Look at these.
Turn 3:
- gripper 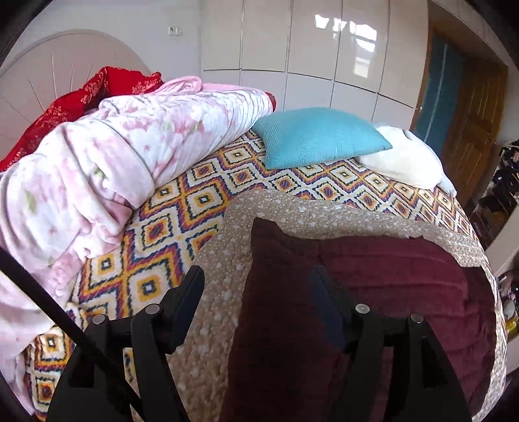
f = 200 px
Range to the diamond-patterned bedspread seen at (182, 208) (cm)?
~44.1 centimetres
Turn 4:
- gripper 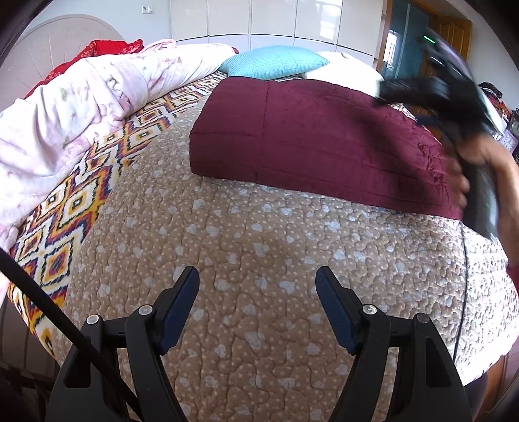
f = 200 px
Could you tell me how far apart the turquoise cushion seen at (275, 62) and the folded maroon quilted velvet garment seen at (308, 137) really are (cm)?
~62.4 centimetres
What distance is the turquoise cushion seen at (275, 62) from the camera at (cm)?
~60.9 centimetres
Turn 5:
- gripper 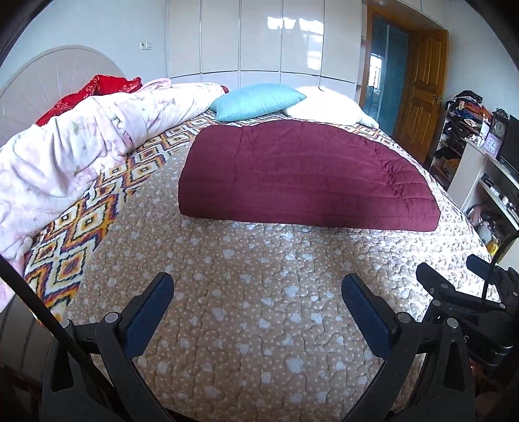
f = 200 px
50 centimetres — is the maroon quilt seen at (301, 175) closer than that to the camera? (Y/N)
Y
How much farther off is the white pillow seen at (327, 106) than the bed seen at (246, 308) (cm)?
~58.7 centimetres
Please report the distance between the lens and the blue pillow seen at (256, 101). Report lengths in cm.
~78.3 centimetres
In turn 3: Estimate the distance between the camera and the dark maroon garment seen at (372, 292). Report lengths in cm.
~23.2 centimetres
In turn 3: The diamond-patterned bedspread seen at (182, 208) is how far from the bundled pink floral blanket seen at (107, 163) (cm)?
~20.4 centimetres
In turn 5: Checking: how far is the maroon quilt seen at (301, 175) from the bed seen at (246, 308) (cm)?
~22.3 centimetres
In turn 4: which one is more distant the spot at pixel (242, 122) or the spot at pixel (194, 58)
the spot at pixel (194, 58)
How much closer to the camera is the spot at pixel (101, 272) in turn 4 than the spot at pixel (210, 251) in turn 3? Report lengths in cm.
17.4 centimetres
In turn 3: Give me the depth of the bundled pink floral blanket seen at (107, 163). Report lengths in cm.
~29.1 centimetres
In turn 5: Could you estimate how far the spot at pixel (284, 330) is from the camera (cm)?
~20.2 centimetres
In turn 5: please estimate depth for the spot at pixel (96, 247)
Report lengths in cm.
~27.0 centimetres
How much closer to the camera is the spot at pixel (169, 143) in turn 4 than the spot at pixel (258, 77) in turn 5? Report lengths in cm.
135.2 centimetres
